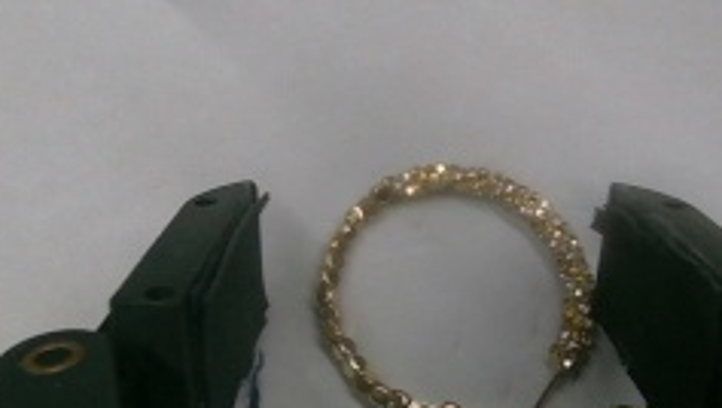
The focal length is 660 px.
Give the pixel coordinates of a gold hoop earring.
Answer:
(446, 293)

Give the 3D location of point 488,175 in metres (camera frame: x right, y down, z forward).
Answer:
(0.023, -0.005, 0.118)

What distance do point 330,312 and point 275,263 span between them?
0.013 metres

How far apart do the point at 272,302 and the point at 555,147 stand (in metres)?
0.059

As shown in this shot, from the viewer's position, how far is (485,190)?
0.384 ft

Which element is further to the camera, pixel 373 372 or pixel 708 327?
pixel 373 372

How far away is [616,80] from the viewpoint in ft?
0.422

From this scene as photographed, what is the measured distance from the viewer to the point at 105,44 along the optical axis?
5.21 inches

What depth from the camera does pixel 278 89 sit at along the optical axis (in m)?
0.127

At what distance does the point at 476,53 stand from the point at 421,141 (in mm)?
24

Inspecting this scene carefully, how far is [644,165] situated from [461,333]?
4.8cm

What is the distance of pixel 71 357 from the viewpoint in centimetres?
6.6

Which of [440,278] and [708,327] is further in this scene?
[440,278]

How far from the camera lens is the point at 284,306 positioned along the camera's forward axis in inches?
4.25

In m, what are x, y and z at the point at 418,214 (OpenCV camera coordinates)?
(0.010, 0.002, 0.115)

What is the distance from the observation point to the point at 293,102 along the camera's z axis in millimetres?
126

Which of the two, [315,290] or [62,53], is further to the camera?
[62,53]

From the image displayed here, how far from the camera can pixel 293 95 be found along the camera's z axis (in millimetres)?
127
